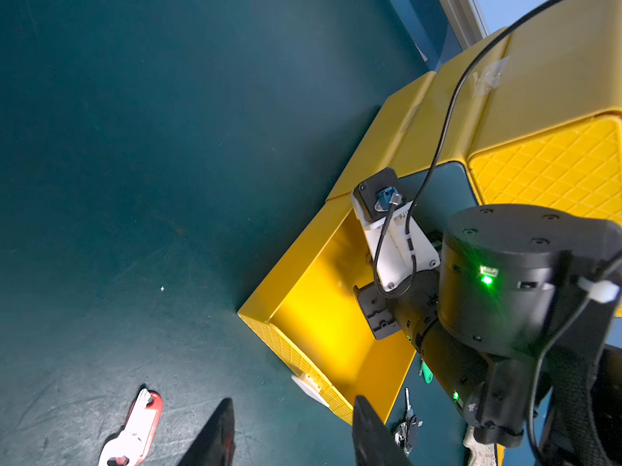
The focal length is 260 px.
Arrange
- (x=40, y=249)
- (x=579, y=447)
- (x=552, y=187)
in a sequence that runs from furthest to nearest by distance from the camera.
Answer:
(x=552, y=187)
(x=40, y=249)
(x=579, y=447)

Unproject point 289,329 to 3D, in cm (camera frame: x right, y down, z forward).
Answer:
(-2.3, 9.3, 26.2)

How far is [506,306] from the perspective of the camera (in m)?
0.120

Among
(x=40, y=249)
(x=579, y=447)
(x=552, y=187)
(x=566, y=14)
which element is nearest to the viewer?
(x=579, y=447)

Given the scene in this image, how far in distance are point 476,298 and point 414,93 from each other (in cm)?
26.8

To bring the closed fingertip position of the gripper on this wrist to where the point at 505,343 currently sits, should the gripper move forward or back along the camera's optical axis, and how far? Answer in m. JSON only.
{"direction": "forward", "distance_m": 0.032}

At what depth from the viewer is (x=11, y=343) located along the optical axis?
0.463 feet

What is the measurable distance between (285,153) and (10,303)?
23.5 centimetres

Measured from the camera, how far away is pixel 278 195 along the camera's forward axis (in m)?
0.268

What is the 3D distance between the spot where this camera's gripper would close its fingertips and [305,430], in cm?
22.9

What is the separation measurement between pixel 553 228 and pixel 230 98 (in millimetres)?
246

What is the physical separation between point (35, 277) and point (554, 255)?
27.5cm

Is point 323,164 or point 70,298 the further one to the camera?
point 323,164

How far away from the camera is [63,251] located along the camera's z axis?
0.523 feet

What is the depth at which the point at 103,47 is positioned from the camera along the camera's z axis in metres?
0.183

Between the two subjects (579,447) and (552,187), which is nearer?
(579,447)

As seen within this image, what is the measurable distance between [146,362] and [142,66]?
0.689ft

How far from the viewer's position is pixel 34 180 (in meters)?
0.154

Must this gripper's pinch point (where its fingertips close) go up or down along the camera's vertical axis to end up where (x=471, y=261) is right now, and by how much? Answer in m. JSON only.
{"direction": "up", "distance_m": 0.043}

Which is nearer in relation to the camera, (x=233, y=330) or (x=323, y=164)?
(x=233, y=330)

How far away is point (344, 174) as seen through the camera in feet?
1.027

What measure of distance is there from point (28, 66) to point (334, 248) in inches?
10.99

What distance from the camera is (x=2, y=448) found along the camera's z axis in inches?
5.28

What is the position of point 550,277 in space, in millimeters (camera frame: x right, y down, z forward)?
(100, 18, 115)

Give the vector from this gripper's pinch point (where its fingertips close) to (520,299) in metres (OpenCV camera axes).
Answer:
(0.096, -0.028, 0.025)

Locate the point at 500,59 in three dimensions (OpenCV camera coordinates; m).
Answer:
(0.162, -0.140, 0.245)

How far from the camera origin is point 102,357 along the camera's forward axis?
168 millimetres
